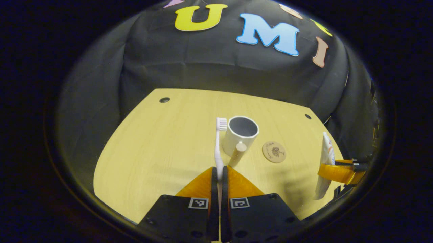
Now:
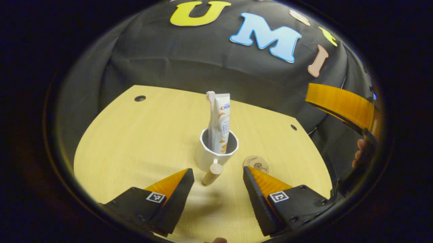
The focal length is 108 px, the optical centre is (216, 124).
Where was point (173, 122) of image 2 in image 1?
[199, 116]
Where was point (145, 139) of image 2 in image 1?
[177, 132]
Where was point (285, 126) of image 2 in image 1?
[299, 115]
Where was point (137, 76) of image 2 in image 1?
[156, 81]
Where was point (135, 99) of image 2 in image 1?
[160, 101]
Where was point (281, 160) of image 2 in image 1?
[296, 146]
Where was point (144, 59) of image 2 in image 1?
[161, 64]
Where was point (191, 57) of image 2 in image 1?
[205, 60]
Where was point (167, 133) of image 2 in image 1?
[195, 126]
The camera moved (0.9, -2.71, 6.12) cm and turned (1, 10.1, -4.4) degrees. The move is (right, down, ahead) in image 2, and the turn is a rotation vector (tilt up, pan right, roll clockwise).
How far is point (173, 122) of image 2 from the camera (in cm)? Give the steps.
In image 1: (199, 116)
Lens distortion: small
With the camera's turn undone = (199, 116) rotated by (-1, -10.1, 4.4) degrees = (179, 115)
Parallax in y = 115 - 122 = -7 px, too small to triangulate
Estimated depth ≈ 36.8 cm
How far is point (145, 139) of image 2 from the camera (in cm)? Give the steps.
In image 1: (177, 132)
Lens distortion: too large to triangulate
Estimated depth ≈ 27.2 cm
